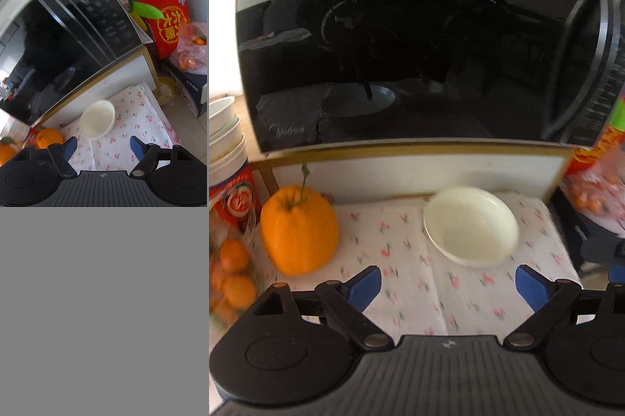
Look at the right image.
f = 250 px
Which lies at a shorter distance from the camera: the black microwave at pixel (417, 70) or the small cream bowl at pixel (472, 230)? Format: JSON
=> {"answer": "black microwave"}
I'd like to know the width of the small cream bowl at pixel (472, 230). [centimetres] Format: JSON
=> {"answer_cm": 11.9}
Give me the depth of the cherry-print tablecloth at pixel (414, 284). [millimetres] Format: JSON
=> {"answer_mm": 271}
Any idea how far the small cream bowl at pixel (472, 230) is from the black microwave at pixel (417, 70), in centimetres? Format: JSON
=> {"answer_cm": 21.1}
